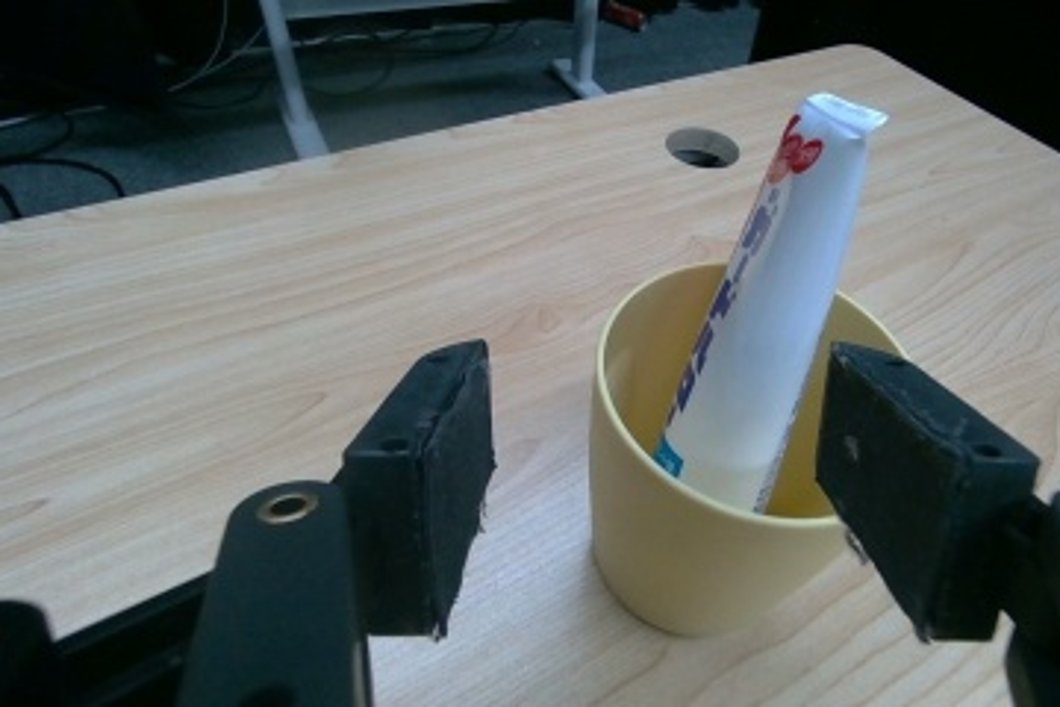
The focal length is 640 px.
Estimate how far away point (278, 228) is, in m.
0.33
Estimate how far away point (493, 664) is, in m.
0.21
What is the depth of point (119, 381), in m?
0.26
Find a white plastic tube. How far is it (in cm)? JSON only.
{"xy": [743, 378], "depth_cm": 16.2}
